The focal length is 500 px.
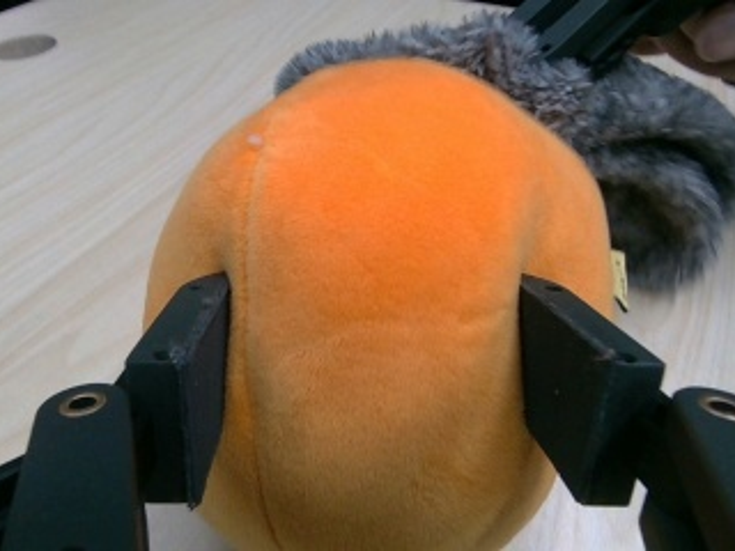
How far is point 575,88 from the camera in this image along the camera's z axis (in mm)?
147

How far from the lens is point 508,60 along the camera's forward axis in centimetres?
14.2

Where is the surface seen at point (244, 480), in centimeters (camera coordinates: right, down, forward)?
(-2.0, 3.4, 8.1)

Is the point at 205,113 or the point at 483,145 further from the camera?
the point at 205,113

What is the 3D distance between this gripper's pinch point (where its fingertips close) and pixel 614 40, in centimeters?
10.7

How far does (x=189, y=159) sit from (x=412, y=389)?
0.744ft

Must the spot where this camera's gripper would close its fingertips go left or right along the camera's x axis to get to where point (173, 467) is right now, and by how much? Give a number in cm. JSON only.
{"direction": "left", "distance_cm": 2.6}

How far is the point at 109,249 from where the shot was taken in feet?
0.701

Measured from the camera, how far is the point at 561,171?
10.3cm

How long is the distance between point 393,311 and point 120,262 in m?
0.171

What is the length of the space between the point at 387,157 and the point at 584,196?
0.155 feet

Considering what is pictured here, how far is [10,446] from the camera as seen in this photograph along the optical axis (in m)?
0.150

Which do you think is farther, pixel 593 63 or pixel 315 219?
pixel 593 63

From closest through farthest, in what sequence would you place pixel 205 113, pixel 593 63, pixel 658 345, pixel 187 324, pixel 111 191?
pixel 187 324
pixel 593 63
pixel 658 345
pixel 111 191
pixel 205 113

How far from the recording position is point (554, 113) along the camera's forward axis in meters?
0.148

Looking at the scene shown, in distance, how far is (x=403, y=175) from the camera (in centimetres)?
8.3

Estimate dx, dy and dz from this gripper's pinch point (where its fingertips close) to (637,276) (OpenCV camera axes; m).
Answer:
(0.105, -0.007, 0.089)

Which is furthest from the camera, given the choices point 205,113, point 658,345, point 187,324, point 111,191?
point 205,113

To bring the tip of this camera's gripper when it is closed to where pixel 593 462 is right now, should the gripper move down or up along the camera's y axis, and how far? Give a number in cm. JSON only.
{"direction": "down", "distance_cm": 1.8}

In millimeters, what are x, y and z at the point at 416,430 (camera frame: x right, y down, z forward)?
(7, 24, 78)

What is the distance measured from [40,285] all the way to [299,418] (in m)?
0.176

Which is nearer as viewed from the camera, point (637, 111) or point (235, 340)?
point (235, 340)

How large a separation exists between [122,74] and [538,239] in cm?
33.7

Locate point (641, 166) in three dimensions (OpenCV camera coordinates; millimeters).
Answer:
(84, -34, 162)

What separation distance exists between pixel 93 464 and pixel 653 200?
0.587 feet

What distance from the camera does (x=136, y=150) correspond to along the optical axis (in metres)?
0.269

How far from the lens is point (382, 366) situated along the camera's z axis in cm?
7.7
